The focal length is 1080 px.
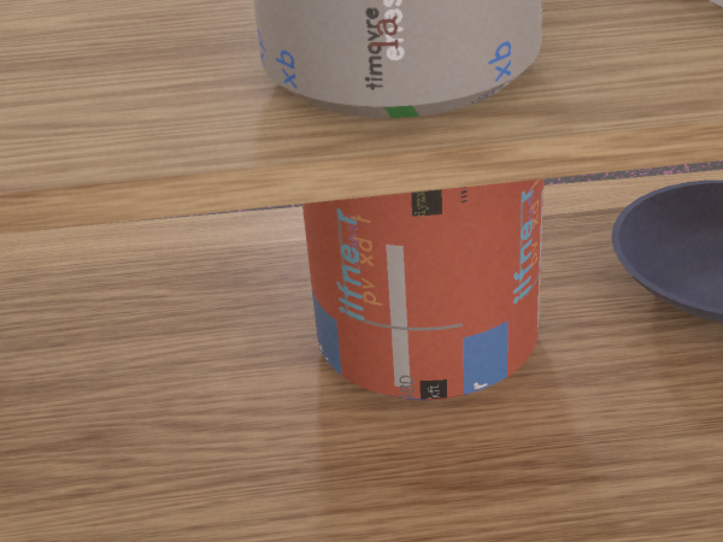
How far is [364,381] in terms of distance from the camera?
16.09 inches

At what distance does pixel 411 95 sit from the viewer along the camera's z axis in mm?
254

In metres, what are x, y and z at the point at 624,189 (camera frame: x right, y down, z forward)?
(0.206, -0.064, 0.851)

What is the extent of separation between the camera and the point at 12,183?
25.0 centimetres

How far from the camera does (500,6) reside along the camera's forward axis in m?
0.25

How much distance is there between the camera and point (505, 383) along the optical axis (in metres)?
0.42

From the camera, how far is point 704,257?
47.1 centimetres

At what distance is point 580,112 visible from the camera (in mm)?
260

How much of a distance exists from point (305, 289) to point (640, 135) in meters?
0.25

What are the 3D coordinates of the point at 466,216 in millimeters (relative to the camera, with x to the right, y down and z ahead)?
(35, -18, 361)

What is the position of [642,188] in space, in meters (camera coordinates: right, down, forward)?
(0.221, -0.065, 0.851)

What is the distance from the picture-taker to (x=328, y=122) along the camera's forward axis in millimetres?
265

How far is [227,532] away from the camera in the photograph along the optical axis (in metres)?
0.36
